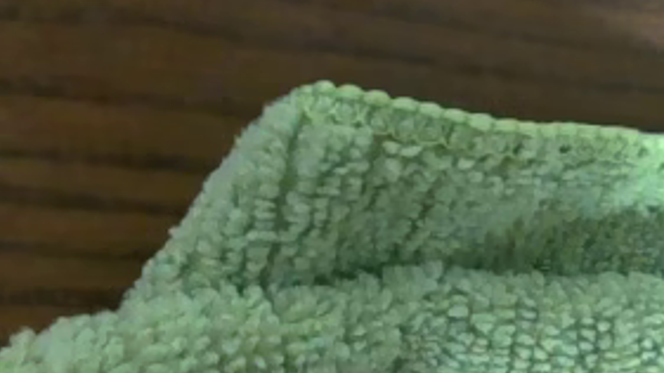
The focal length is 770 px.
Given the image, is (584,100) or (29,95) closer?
(29,95)

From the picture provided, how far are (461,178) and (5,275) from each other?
2.08 inches

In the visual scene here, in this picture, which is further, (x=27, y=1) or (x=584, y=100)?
(x=584, y=100)

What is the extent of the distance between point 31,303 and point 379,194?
0.135 feet

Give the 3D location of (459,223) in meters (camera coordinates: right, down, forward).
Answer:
(0.015, 0.004, 0.092)

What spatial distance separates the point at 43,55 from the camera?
81 millimetres

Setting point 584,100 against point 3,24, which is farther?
point 584,100

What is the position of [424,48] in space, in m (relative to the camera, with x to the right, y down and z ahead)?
(0.011, -0.017, 0.094)

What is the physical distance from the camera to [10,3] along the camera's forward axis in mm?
79

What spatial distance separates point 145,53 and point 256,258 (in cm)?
2.6

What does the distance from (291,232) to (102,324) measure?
2.3cm

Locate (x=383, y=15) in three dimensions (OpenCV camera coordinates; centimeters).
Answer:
(0.6, -2.0, 9.2)

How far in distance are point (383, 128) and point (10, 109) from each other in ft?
0.13

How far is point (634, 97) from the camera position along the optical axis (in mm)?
104

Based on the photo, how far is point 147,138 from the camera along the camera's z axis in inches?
3.38

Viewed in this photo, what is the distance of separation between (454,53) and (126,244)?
0.04 metres

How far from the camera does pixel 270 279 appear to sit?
0.09 meters

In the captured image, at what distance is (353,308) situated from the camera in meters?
0.09

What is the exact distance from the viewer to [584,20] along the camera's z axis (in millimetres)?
99

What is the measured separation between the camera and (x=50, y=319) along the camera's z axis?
0.09 m

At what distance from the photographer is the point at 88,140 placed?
8.4 cm
